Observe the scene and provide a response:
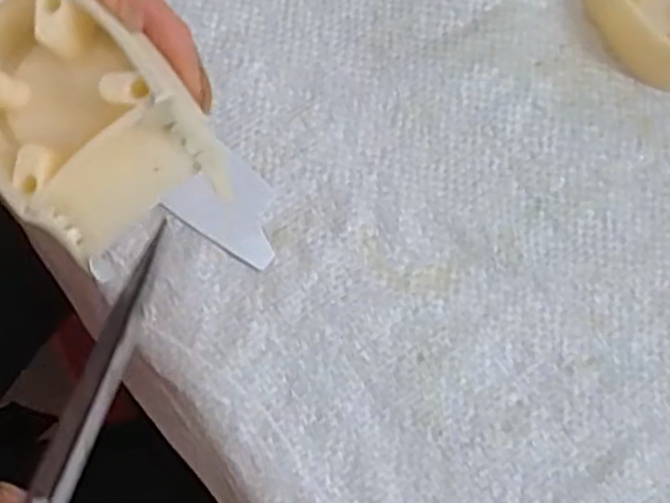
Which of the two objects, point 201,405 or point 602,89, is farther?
point 602,89

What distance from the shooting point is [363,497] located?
25.6 cm

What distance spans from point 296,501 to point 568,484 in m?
0.09

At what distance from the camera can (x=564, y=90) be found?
0.29m

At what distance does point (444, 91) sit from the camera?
0.929 ft

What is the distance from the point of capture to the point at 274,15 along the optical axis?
0.28 meters

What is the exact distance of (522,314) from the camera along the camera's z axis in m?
0.27

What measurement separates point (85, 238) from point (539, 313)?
16.6cm

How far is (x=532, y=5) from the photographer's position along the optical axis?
29.5 cm

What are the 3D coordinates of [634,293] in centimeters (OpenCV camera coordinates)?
(10.7, 1.5, 27.8)

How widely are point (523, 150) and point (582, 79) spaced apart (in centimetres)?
3.8

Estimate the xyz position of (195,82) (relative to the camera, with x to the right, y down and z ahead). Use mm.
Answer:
(-35, -42, 183)

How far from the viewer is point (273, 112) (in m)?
0.28

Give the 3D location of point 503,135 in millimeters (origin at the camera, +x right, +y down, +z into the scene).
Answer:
(63, -44, 284)

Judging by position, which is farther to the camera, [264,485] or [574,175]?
[574,175]

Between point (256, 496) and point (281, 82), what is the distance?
0.15m

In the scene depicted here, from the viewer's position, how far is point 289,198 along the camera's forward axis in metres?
0.27

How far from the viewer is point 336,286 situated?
266 millimetres

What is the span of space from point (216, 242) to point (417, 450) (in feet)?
0.33

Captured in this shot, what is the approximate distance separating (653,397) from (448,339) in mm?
74
